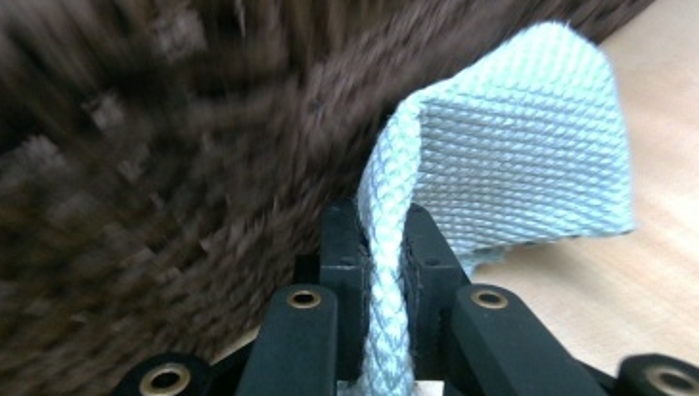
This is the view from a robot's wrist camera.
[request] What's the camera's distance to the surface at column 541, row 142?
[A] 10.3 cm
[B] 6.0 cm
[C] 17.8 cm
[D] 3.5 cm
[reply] A
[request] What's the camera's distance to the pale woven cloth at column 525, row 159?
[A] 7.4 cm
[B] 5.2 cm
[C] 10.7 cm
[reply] C
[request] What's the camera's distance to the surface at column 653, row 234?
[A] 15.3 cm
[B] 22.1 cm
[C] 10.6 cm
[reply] A
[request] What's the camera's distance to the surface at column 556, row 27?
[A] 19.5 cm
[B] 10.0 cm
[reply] B
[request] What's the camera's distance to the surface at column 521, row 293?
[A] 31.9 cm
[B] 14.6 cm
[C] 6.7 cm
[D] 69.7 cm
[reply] B
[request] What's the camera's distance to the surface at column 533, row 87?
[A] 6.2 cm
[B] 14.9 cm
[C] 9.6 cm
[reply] C
